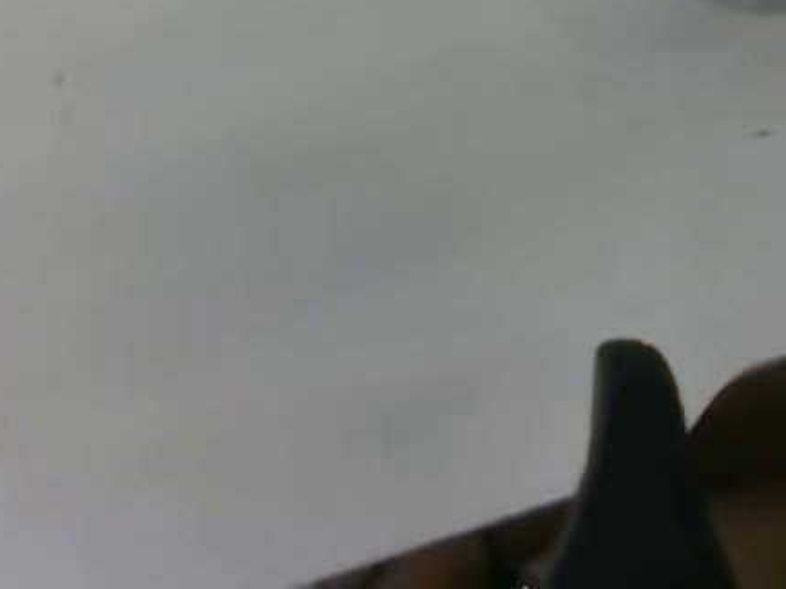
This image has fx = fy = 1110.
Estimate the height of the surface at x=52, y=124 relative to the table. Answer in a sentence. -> Measured up from the table, the surface at x=52, y=124 is at 0.0 in.
